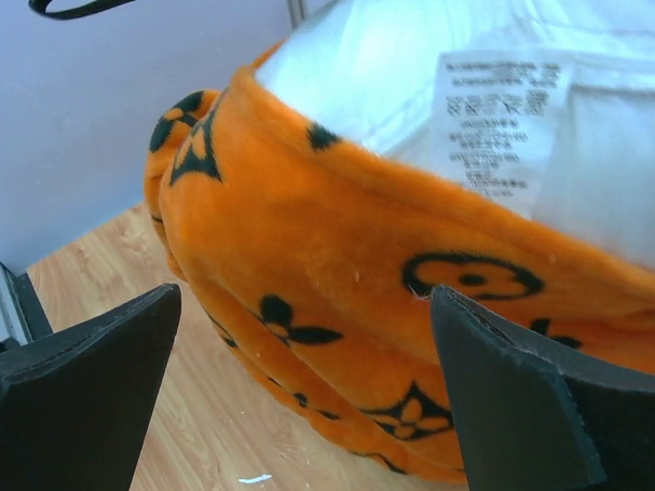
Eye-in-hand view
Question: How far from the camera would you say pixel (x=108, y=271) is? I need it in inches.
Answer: I'd say 26.4 inches.

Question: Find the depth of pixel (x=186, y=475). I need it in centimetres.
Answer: About 43.7 centimetres.

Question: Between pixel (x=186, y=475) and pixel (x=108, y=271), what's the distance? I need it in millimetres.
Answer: That's roughly 370 millimetres.

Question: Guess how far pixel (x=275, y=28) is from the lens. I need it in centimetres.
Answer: Somewhere near 86.4 centimetres.

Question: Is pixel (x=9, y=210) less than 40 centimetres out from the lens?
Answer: Nope.

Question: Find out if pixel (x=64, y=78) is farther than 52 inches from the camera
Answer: Nope.

